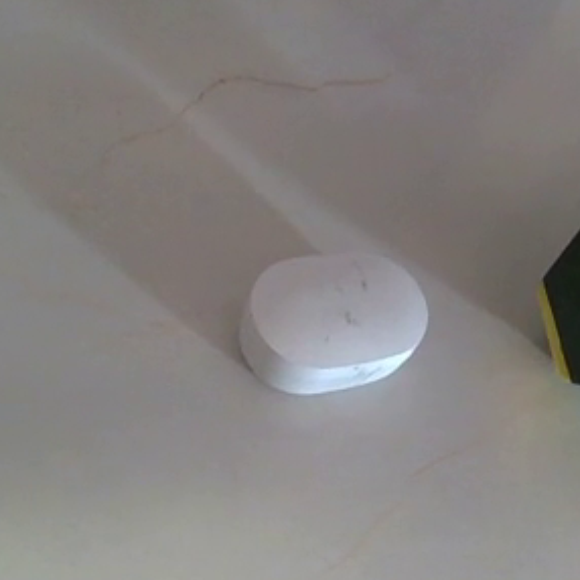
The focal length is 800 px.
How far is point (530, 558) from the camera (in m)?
0.259
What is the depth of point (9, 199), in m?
0.248
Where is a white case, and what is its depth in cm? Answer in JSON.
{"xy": [335, 323], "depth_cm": 23.9}
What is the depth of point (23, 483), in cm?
21.3
